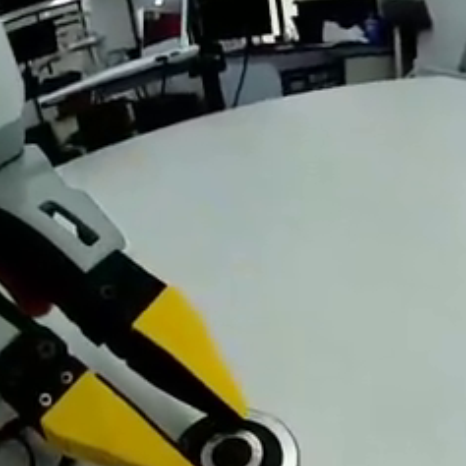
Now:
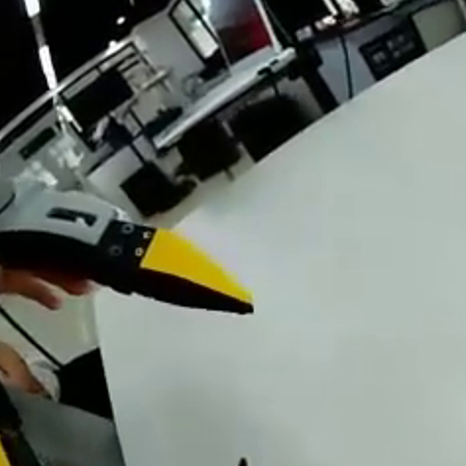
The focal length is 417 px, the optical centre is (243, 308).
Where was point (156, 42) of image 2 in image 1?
[100, 7]
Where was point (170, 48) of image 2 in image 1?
[110, 17]
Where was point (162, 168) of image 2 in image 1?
[56, 131]
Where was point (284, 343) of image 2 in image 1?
hidden
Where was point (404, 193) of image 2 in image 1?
[228, 192]
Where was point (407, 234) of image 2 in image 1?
[212, 225]
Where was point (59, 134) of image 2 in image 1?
out of view
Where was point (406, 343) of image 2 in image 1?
hidden
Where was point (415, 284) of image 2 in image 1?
[196, 264]
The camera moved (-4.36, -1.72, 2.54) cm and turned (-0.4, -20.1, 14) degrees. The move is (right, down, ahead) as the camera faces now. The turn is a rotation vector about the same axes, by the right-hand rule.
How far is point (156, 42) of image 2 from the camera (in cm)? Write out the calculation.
Match in image 1: (100, 7)
Lens distortion: too large to triangulate
Depth ~ 369.1 cm
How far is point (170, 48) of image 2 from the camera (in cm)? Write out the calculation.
Match in image 1: (110, 17)
Lens distortion: too large to triangulate
Depth ~ 375.5 cm
